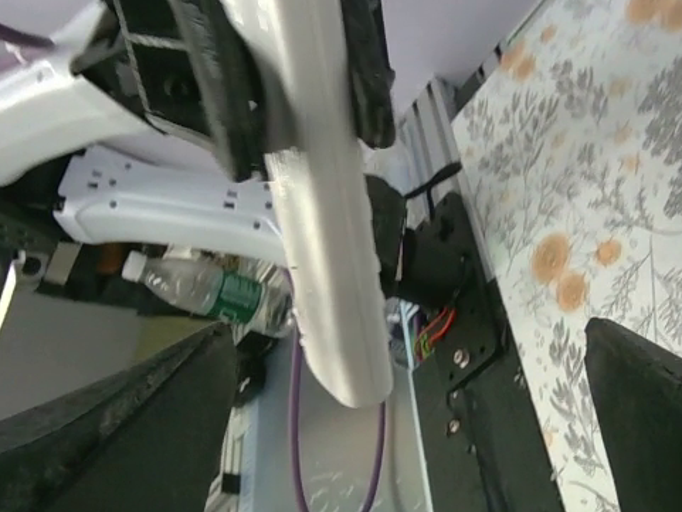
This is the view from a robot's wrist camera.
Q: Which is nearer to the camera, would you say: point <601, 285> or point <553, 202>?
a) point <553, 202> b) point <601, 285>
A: b
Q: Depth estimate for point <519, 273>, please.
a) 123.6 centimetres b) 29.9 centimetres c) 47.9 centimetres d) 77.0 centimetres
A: c
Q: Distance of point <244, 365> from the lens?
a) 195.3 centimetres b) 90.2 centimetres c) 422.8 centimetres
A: b
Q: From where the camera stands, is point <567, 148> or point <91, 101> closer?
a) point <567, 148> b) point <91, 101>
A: b
